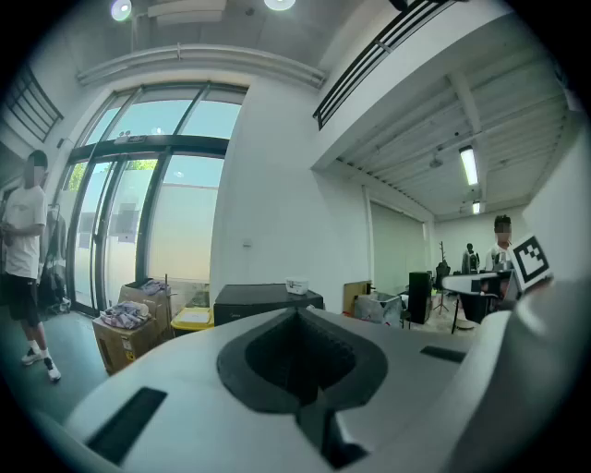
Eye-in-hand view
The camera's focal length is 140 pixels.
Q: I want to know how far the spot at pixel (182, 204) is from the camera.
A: approximately 4.9 ft
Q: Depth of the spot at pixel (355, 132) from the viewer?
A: approximately 3.9 ft
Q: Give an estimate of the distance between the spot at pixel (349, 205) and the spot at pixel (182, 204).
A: approximately 7.7 ft
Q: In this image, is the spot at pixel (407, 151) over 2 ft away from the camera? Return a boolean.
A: true
